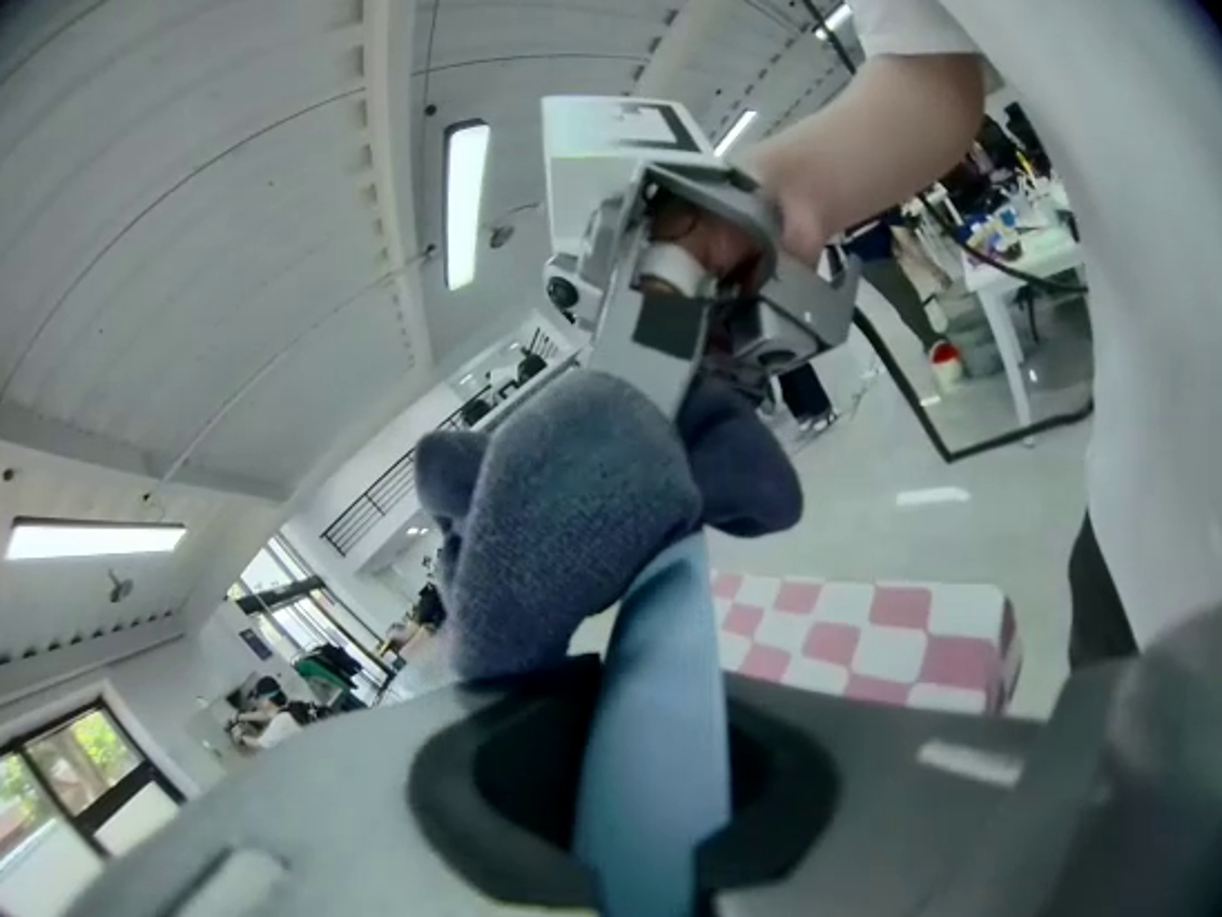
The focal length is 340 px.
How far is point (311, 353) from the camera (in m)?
1.710
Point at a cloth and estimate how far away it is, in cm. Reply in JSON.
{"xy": [551, 505], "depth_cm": 7.3}
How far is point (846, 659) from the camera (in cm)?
33.4
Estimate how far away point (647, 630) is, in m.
0.073
